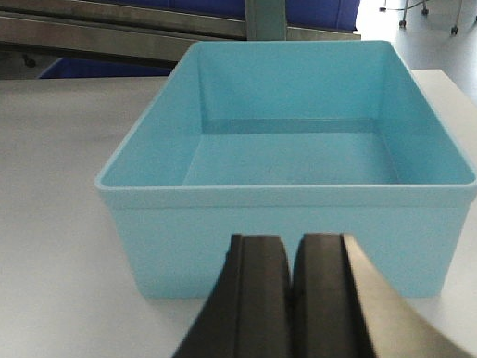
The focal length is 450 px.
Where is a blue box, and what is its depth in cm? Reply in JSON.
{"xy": [288, 139], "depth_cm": 55.0}
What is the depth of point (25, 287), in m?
0.350
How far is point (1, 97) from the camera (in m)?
0.667
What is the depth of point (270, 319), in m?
0.081
